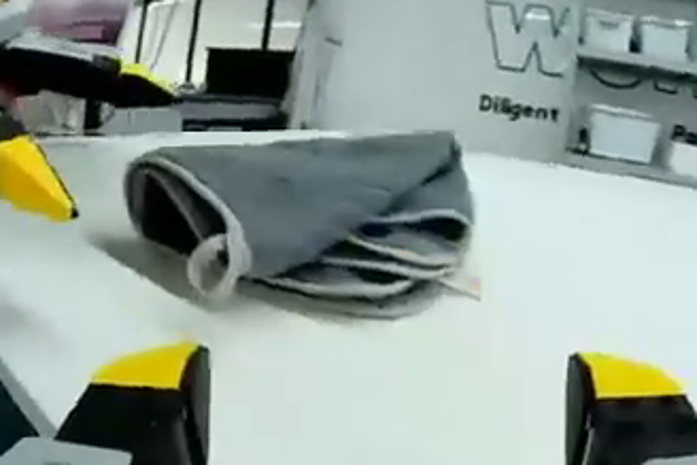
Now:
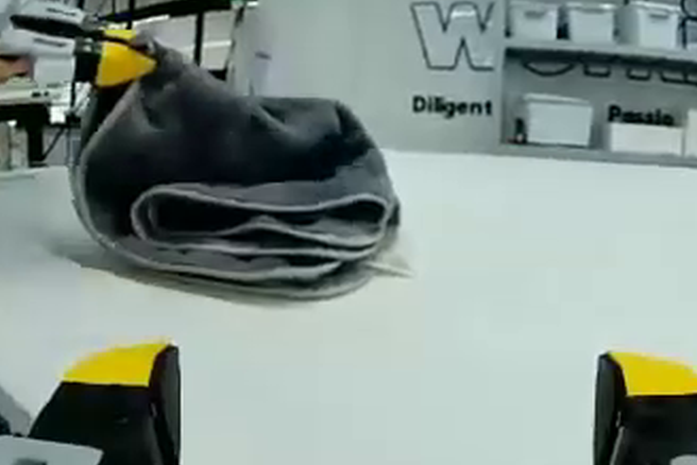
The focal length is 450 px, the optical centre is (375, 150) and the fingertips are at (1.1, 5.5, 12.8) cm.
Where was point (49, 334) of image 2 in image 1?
[80, 328]
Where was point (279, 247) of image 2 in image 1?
[349, 258]
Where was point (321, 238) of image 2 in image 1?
[397, 254]
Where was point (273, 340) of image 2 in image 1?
[327, 355]
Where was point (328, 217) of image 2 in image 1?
[405, 230]
